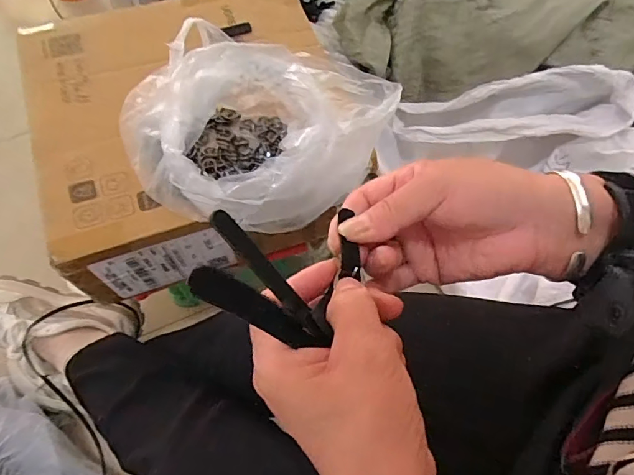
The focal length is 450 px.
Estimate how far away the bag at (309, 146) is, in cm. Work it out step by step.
Endpoints: (125, 99), (367, 171)
Actual size ≈ 27.7 cm
Size in the image = √((367 - 125)² + (171 - 99)²) = 252 px
Depth = focal length · actual size / size in the image = 450 · 27.7 / 252 = 49.5 cm
